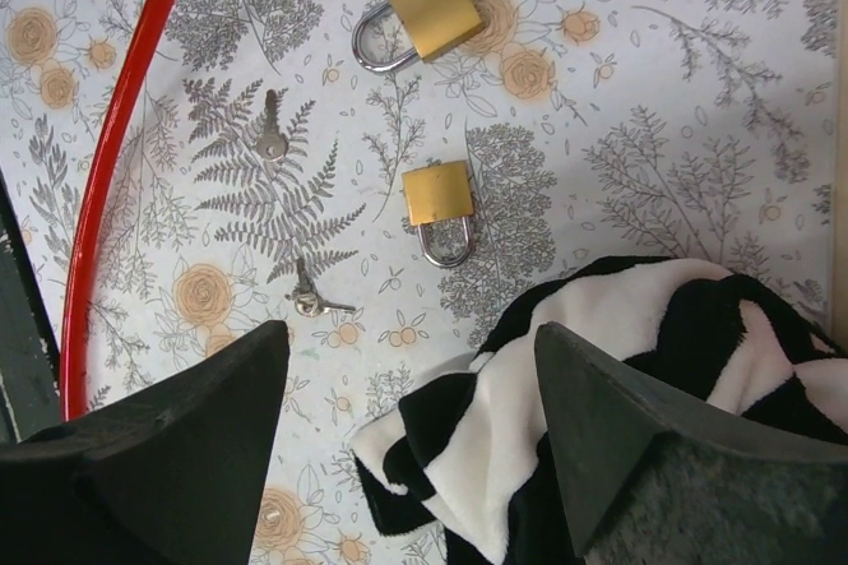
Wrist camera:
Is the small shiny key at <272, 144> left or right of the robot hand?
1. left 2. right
1
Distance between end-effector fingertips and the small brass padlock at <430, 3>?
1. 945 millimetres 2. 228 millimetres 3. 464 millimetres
2
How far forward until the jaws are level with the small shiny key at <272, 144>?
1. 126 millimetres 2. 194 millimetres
2
